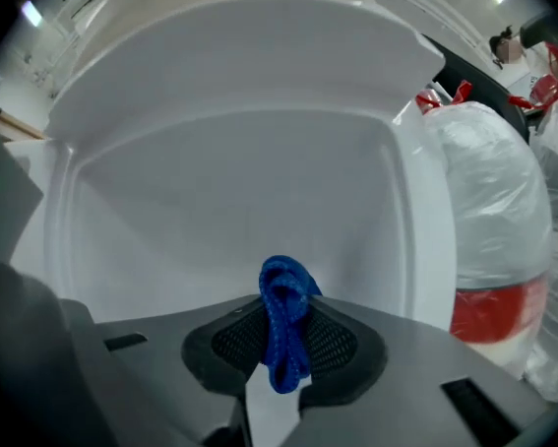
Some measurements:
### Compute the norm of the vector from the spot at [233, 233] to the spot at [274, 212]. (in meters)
About 0.068 m apart.

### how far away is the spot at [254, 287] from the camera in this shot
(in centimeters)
Around 21.4 cm.

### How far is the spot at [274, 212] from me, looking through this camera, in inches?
Around 8.8 in.

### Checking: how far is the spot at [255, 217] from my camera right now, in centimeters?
The camera is 22.2 cm from the spot at [255, 217].

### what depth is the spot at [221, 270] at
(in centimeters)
Close to 21.2 cm.

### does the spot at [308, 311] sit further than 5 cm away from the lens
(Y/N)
Y.

